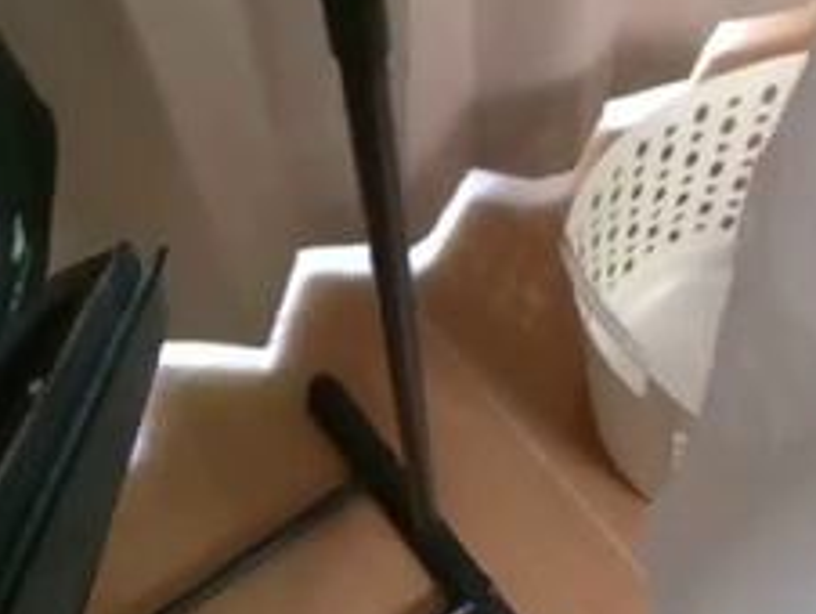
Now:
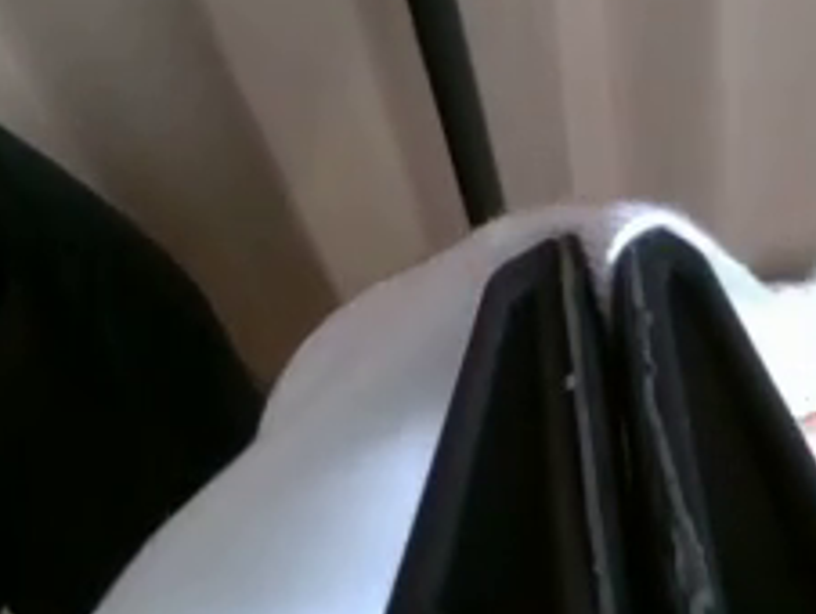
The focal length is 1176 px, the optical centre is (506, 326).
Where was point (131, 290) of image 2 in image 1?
out of view
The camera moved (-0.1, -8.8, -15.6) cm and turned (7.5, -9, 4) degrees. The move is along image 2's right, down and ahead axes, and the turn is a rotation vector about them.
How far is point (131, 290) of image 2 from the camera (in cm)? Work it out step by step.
Match in image 1: out of view, so can't triangulate
Depth by eye ≈ 61.0 cm
